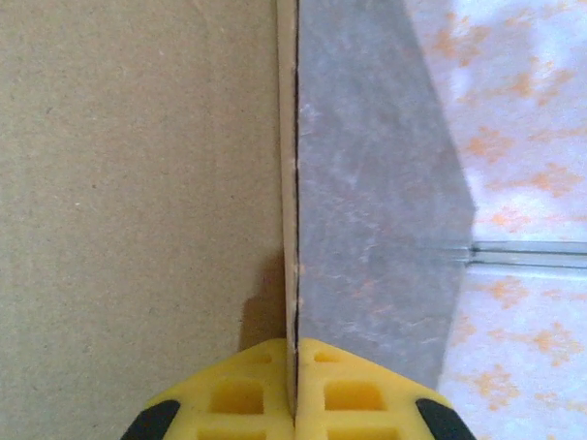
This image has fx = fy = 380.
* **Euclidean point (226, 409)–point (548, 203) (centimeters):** 54.9
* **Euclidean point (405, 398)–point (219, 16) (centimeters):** 19.5
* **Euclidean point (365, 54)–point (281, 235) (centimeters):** 17.9
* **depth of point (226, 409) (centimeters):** 7.1
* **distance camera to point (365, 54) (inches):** 12.1
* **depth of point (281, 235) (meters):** 0.226
